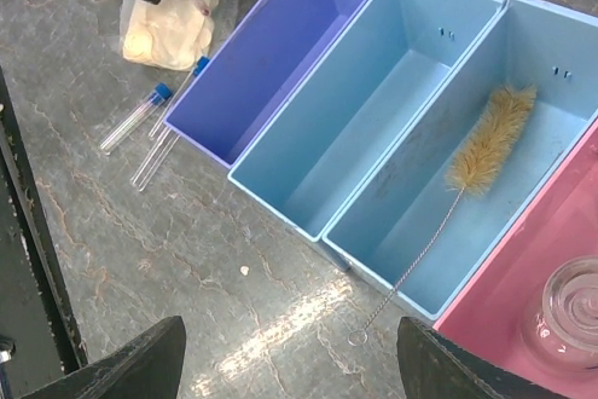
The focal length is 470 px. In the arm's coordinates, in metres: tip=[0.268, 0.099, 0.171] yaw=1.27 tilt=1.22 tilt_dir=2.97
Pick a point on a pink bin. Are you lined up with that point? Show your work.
Pink bin: pixel (573, 219)
Where the gripper would land if lowered straight down: (376, 382)
Gap right in the image: about 0.122 m
Gap up in the image: about 0.088 m
Image right, in the arm's axes = (cos(yaw), sin(yaw)) = (cos(1.27), sin(1.27)) = (0.296, 0.955)
Image up, in the arm's axes = (-sin(yaw), cos(yaw)) = (-0.955, 0.296)
Move = gap right * image right + gap up * image up = 0.122 * (0.296, 0.955) + 0.088 * (-0.955, 0.296) = (-0.048, 0.143) m
Goal = tip + move = (0.268, 0.099) + (-0.048, 0.143) = (0.220, 0.242) m
Distance to move = sqrt((-0.048)^2 + 0.143^2) = 0.151 m
Lined up (within 0.02 m)? 0.151 >= 0.02, so no
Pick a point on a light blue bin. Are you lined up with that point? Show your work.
Light blue bin: pixel (579, 58)
Where the gripper would land if lowered straight down: (376, 382)
Gap right in the image: about 0.129 m
Gap up in the image: about 0.158 m
Image right, in the arm's axes = (cos(yaw), sin(yaw)) = (cos(1.27), sin(1.27)) = (0.296, 0.955)
Image up, in the arm's axes = (-sin(yaw), cos(yaw)) = (-0.955, 0.296)
Move = gap right * image right + gap up * image up = 0.129 * (0.296, 0.955) + 0.158 * (-0.955, 0.296) = (-0.113, 0.170) m
Goal = tip + move = (0.268, 0.099) + (-0.113, 0.170) = (0.155, 0.269) m
Distance to move = sqrt((-0.113)^2 + 0.170^2) = 0.204 m
Lined up (within 0.02 m)? 0.204 >= 0.02, so no
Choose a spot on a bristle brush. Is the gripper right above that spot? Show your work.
Bristle brush: pixel (476, 163)
Where the gripper would land if lowered straight down: (376, 382)
Gap right in the image: about 0.071 m
Gap up in the image: about 0.112 m
Image right, in the arm's axes = (cos(yaw), sin(yaw)) = (cos(1.27), sin(1.27)) = (0.296, 0.955)
Image up, in the arm's axes = (-sin(yaw), cos(yaw)) = (-0.955, 0.296)
Move = gap right * image right + gap up * image up = 0.071 * (0.296, 0.955) + 0.112 * (-0.955, 0.296) = (-0.086, 0.101) m
Goal = tip + move = (0.268, 0.099) + (-0.086, 0.101) = (0.182, 0.200) m
Distance to move = sqrt((-0.086)^2 + 0.101^2) = 0.133 m
Lined up (within 0.02 m)? 0.133 >= 0.02, so no
